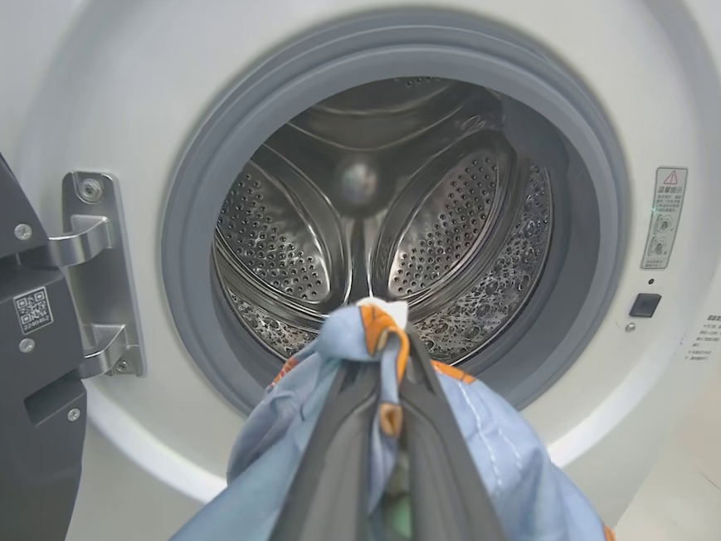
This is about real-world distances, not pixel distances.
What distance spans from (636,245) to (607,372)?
0.347 feet

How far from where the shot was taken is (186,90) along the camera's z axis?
17.5 centimetres

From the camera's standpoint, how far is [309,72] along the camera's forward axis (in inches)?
7.09

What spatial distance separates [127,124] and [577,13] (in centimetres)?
21.4

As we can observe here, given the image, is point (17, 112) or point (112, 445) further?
point (112, 445)

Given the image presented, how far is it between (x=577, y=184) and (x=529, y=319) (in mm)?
121

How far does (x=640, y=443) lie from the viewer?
32.3cm

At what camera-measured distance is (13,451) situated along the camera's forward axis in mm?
167

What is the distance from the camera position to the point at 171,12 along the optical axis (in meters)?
0.159

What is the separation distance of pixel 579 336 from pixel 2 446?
323 mm

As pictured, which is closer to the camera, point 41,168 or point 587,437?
point 41,168

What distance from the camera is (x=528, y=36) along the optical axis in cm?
18.9

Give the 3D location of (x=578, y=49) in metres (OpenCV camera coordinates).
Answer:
(0.109, -0.111, 0.193)

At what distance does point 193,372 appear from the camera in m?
0.261

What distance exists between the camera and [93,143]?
182 millimetres

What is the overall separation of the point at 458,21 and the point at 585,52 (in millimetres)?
70

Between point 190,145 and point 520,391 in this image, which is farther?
point 520,391

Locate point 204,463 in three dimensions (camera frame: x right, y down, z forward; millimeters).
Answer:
(-112, 140, 304)

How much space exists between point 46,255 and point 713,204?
35.8 cm

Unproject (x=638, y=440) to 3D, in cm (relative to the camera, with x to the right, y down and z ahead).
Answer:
(22.4, 13.7, 32.1)

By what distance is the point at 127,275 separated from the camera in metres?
0.218
